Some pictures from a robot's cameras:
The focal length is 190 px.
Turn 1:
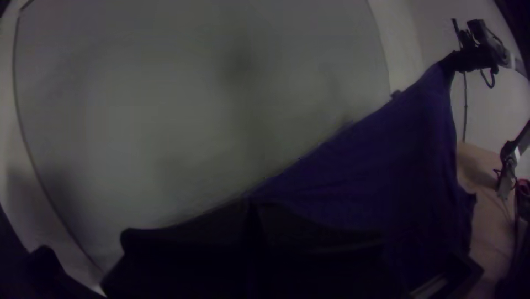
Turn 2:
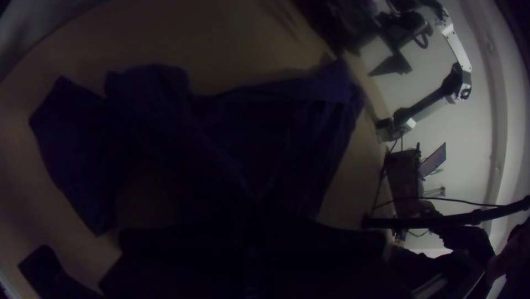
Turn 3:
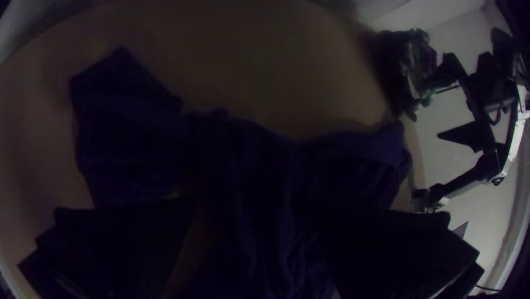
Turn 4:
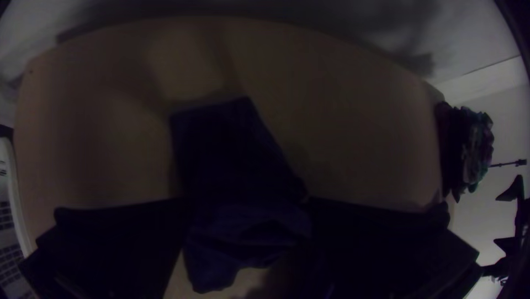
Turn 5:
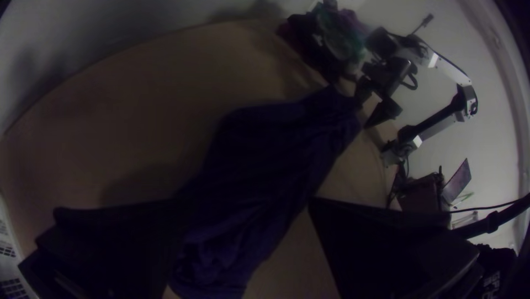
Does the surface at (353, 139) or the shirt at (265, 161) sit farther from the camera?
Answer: surface at (353, 139)
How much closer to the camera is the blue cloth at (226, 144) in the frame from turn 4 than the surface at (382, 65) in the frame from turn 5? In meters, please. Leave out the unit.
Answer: 0.163
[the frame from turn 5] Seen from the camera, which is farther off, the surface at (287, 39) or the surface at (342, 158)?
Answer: surface at (287, 39)
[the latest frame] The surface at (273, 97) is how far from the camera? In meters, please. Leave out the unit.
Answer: 0.435
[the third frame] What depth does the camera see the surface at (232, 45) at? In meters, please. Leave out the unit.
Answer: 0.226
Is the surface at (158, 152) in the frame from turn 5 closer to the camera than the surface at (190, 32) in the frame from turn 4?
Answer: no
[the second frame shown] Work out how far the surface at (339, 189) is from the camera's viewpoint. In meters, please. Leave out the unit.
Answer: 0.379
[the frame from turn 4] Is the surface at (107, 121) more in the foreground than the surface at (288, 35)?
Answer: yes
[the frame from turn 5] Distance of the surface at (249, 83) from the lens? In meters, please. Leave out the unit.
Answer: 0.423
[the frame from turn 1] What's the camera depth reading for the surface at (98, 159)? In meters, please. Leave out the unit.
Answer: 0.491
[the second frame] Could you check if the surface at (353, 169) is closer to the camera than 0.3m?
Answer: no
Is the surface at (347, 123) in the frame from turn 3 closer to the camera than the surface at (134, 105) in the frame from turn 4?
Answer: no
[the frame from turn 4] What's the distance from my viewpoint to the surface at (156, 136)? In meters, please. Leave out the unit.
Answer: 0.155
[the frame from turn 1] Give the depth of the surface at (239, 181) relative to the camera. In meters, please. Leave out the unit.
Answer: 0.706
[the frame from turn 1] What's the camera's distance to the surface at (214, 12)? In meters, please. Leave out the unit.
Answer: 0.521
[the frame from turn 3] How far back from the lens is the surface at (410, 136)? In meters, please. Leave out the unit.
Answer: 0.528
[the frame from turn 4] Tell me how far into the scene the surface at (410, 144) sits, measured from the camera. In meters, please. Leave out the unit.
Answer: 0.279
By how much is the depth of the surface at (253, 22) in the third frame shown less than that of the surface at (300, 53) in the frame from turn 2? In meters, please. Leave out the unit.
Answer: 0.141
